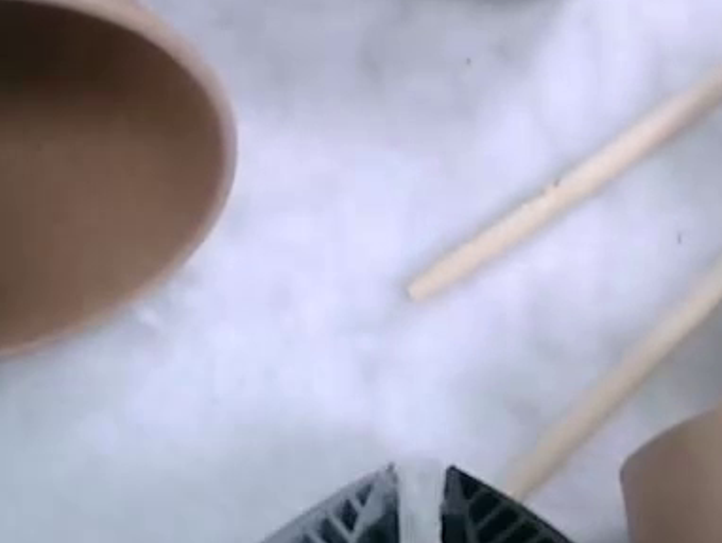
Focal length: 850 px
What's the camera depth reading for the surface at (327, 271), in mm?
154
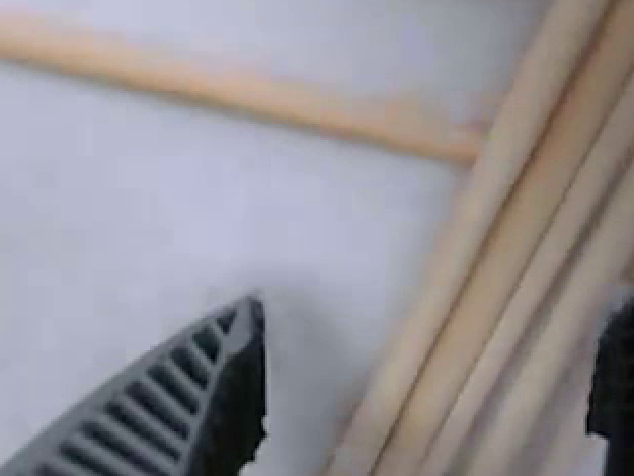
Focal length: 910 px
What's the camera depth reading for the surface at (191, 161), in mm?
121
